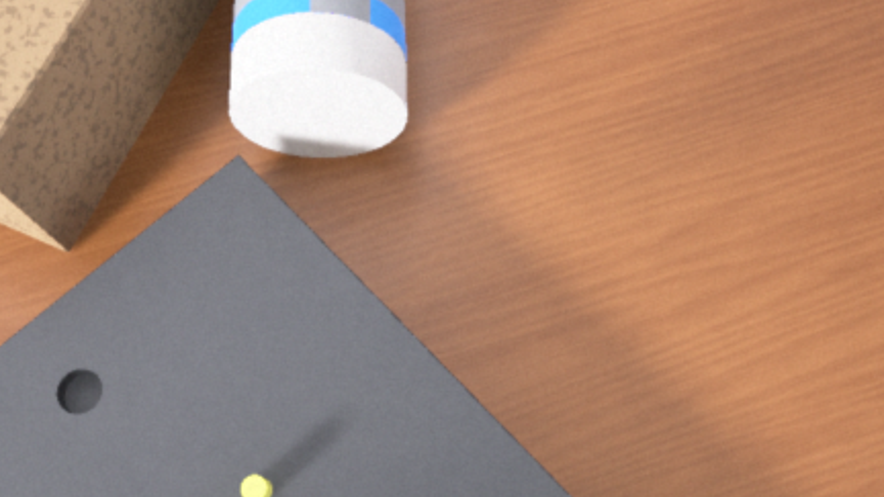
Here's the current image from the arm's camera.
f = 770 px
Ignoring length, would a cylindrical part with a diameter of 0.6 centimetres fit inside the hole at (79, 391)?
yes
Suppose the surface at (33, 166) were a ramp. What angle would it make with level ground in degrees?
90
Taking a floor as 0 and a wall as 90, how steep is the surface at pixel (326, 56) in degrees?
8
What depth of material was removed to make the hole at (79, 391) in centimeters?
0.5
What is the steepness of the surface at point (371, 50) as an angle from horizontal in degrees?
38
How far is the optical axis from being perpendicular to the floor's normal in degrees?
70
